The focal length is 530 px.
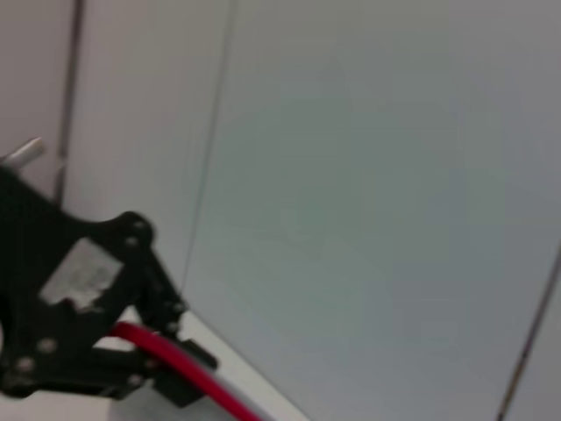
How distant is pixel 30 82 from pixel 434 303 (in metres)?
0.63

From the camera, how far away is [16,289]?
18.1 cm

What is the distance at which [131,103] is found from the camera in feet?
2.13

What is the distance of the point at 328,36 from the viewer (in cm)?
43.4

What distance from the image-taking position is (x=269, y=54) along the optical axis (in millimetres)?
483

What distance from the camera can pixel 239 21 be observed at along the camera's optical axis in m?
0.51

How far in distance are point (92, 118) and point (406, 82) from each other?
48.7 centimetres

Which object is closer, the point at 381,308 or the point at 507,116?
the point at 507,116

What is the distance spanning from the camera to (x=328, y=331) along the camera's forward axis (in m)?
0.44

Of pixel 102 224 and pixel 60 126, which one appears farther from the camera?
pixel 60 126

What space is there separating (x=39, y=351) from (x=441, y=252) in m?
0.27

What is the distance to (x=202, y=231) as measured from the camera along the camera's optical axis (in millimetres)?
562

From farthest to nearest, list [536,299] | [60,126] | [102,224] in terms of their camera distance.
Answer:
1. [60,126]
2. [536,299]
3. [102,224]

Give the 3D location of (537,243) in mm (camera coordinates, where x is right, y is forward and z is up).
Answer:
(152, 324, -19)

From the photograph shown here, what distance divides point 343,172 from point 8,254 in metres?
0.29

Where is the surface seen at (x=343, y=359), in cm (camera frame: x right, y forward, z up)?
(4.6, 43.2, -12.0)

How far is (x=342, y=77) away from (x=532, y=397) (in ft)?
0.87

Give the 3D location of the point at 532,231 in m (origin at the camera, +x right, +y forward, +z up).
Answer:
(0.150, 0.326, -0.012)

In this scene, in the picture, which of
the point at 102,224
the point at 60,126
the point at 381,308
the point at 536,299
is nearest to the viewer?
the point at 102,224

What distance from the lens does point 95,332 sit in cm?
19.1

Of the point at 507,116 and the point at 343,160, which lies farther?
the point at 343,160

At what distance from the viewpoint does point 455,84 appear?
1.177ft

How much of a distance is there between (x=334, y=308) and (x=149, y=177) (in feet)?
0.99
